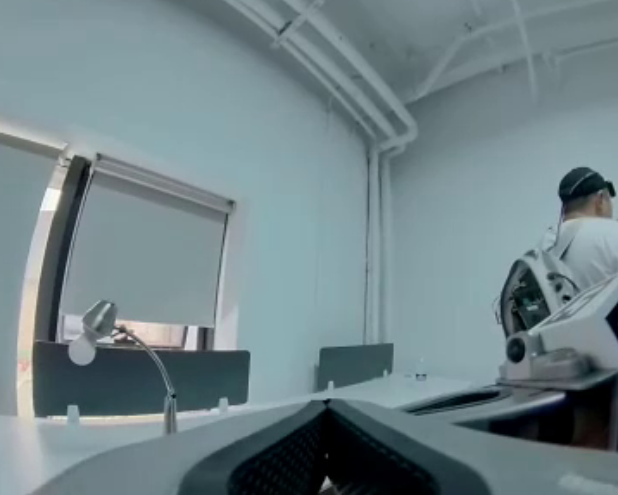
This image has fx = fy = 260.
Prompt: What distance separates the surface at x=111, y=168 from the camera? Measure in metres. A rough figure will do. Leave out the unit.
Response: 1.0

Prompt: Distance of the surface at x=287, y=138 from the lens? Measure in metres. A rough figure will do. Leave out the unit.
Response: 1.6

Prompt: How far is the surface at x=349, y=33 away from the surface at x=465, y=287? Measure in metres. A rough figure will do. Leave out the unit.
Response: 2.3

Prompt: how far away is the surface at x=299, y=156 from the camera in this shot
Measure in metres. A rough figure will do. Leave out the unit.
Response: 1.7

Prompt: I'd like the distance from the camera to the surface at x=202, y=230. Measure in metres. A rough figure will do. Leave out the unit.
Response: 1.3

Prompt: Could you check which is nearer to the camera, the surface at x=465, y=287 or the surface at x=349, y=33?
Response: surface at x=465, y=287

